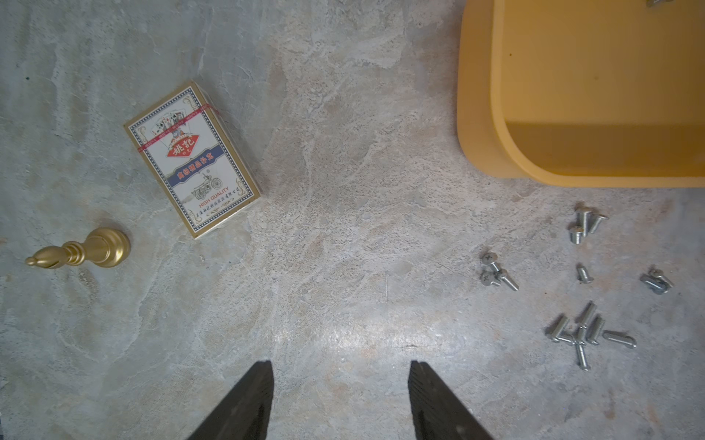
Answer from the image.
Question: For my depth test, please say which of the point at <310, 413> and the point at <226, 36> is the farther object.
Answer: the point at <310, 413>

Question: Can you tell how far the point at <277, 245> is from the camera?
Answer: 0.199 metres

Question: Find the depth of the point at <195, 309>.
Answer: 0.202 metres

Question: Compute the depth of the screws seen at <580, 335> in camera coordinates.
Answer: 0.212 metres

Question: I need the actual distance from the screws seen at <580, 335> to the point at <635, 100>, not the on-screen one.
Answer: 0.182 metres

